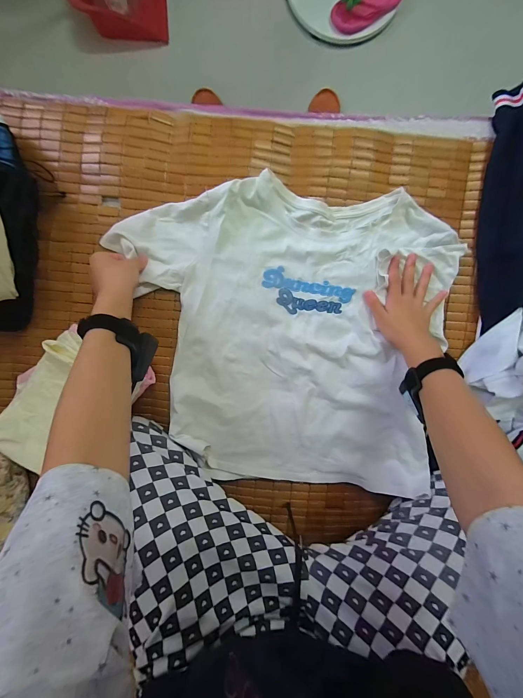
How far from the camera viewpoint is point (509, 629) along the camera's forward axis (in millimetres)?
187

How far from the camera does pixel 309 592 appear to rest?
1.204 ft

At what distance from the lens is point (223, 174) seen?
17.49 inches

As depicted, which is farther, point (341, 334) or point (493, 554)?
point (341, 334)

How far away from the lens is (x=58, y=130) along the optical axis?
428mm

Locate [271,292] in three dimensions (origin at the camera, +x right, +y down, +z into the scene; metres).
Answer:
(0.017, -0.098, 0.452)

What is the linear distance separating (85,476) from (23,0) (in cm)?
161.4

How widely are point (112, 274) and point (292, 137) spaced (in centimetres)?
37.4

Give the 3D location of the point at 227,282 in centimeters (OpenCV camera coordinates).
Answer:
(-5.6, -11.0, 43.8)

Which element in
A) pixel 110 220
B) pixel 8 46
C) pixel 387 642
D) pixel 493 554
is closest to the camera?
pixel 493 554

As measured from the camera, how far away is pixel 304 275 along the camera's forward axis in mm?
454

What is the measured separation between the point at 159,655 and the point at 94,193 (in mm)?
650

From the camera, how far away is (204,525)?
37.3 centimetres

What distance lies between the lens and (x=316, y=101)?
34.30 inches

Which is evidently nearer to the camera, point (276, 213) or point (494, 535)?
point (494, 535)

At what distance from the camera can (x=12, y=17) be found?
0.89 meters

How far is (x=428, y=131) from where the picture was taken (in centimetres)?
48.3

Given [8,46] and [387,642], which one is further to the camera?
[8,46]

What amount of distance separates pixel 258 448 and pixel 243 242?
362mm

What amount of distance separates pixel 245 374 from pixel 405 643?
0.41m

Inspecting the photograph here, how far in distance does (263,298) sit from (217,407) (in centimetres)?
20.8

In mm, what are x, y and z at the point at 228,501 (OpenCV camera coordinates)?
(-52, 239, 412)

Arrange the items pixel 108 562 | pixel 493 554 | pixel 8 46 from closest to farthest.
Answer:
pixel 108 562, pixel 493 554, pixel 8 46
